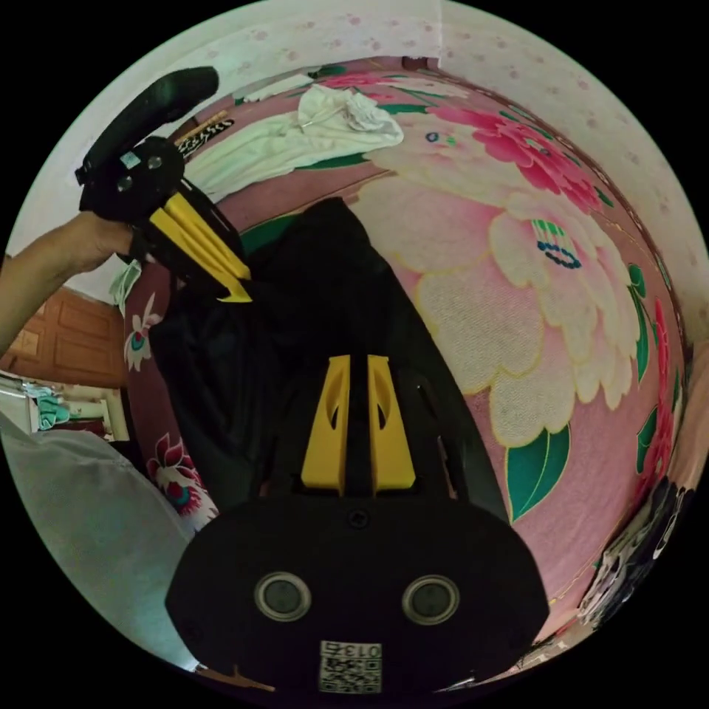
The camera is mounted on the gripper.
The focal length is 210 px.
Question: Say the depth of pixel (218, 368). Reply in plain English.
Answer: From where the picture was taken, pixel (218, 368) is about 23.7 cm away.

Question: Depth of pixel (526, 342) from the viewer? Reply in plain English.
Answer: Pixel (526, 342) lies at roughly 22.8 cm from the camera.

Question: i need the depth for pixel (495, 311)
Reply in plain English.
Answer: From the lens, pixel (495, 311) is about 23.8 cm away.

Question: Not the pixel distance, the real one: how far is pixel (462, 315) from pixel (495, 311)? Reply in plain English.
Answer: Pixel (462, 315) and pixel (495, 311) are 5.3 cm apart.

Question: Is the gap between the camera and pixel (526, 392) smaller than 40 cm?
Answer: Yes

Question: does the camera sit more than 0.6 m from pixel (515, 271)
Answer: No

